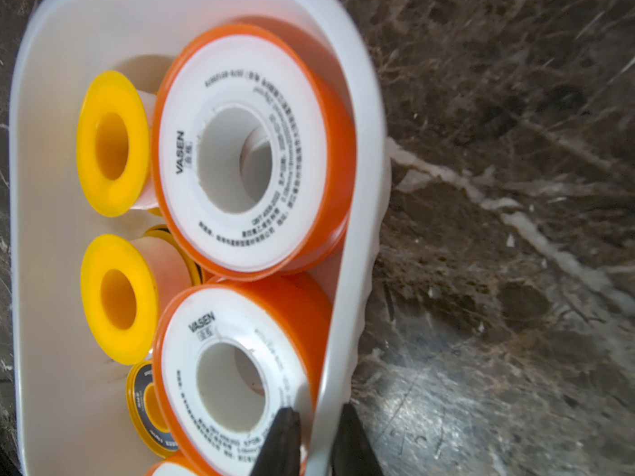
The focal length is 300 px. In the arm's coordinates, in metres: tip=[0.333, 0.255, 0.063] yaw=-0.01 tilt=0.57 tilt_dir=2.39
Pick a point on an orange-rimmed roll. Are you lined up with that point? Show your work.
Orange-rimmed roll: pixel (288, 132)
Spot straight below the gripper: (317, 421)
Offset right in the image ~ -0.008 m
Offset up in the image ~ 0.083 m
Image right, in the arm's axes = (cos(yaw), sin(yaw)) = (cos(-0.01), sin(-0.01)) = (1.000, -0.010)
Image up, in the arm's axes = (-sin(yaw), cos(yaw)) = (0.010, 1.000)
Move = offset right * image right + offset up * image up = -0.008 * (1.000, -0.010) + 0.083 * (0.010, 1.000) = (-0.007, 0.083) m
Target = tip + move = (0.333, 0.255) + (-0.007, 0.083) = (0.326, 0.338) m
Distance to move = sqrt((-0.007)**2 + 0.083**2) = 0.083 m
Lined up (within 0.02 m)? 0.083 >= 0.02, so no
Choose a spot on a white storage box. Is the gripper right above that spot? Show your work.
White storage box: pixel (122, 25)
Spot straight below the gripper: (317, 421)
Offset right in the image ~ -0.093 m
Offset up in the image ~ 0.134 m
Image right, in the arm's axes = (cos(yaw), sin(yaw)) = (cos(-0.01), sin(-0.01)) = (1.000, -0.010)
Image up, in the arm's axes = (-sin(yaw), cos(yaw)) = (0.010, 1.000)
Move = offset right * image right + offset up * image up = -0.093 * (1.000, -0.010) + 0.134 * (0.010, 1.000) = (-0.092, 0.135) m
Target = tip + move = (0.333, 0.255) + (-0.092, 0.135) = (0.241, 0.390) m
Distance to move = sqrt((-0.092)**2 + 0.135**2) = 0.163 m
Lined up (within 0.02 m)? 0.163 >= 0.02, so no
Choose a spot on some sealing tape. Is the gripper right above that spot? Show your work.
Sealing tape: pixel (113, 138)
Spot straight below the gripper: (317, 421)
Offset right in the image ~ -0.107 m
Offset up in the image ~ 0.093 m
Image right, in the arm's axes = (cos(yaw), sin(yaw)) = (cos(-0.01), sin(-0.01)) = (1.000, -0.010)
Image up, in the arm's axes = (-sin(yaw), cos(yaw)) = (0.010, 1.000)
Move = offset right * image right + offset up * image up = -0.107 * (1.000, -0.010) + 0.093 * (0.010, 1.000) = (-0.106, 0.094) m
Target = tip + move = (0.333, 0.255) + (-0.106, 0.094) = (0.227, 0.349) m
Distance to move = sqrt((-0.106)**2 + 0.094**2) = 0.142 m
Lined up (within 0.02 m)? 0.142 >= 0.02, so no
